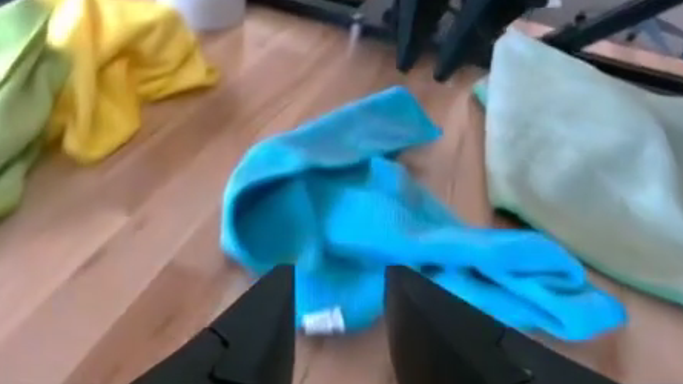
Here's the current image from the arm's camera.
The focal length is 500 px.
What's the depth of the surface at (71, 59) in this frame in meters? Just the number. 0.365
what is distance of the surface at (283, 306) to the camera
Give it in meters. Just the number. 0.081
I want the depth gap: how far behind the surface at (439, 317) is the surface at (89, 205) in meters? Just the number. 0.247
For this image, is the surface at (567, 171) less than 0.2 m away from the camera? Reply YES or NO. NO
So is the surface at (141, 338) further from the camera than 0.46 m, would you say? Reply YES or NO. NO
What's the camera depth reading for the surface at (435, 249) in meters? Just the number. 0.292
Estimate, in the real 3D scene, the distance from the surface at (435, 249) to the surface at (89, 205). Give it in meters. Just the number. 0.230
